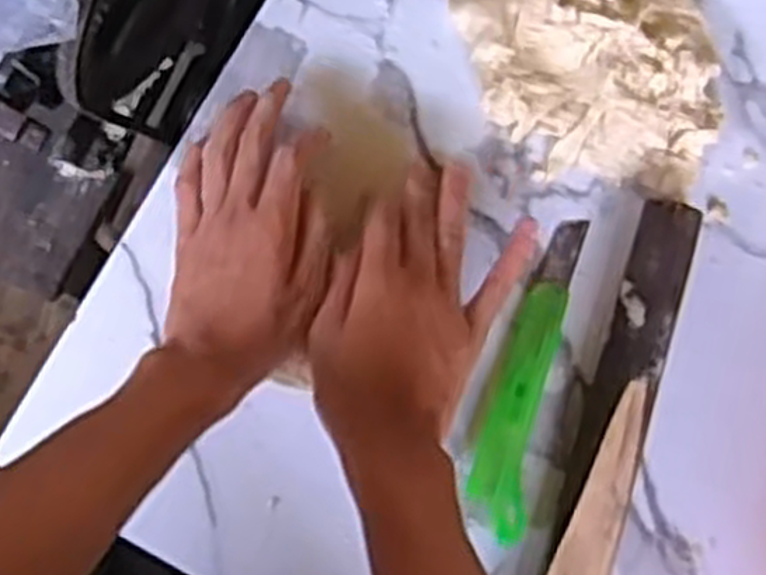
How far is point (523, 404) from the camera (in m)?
0.622
